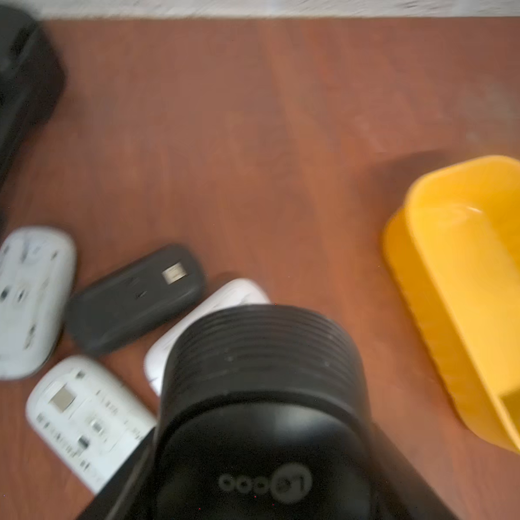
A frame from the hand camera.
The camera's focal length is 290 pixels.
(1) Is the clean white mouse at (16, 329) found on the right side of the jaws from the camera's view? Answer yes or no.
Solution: No
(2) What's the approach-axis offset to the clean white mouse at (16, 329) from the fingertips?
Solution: 4.4 in along the approach axis.
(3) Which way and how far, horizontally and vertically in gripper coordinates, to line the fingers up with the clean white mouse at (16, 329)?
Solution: It's 7.3 in left and 1.9 in down in the gripper's frame.
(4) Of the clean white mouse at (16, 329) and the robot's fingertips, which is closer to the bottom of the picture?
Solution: The robot's fingertips are nearer the bottom of the picture than the clean white mouse at (16, 329).
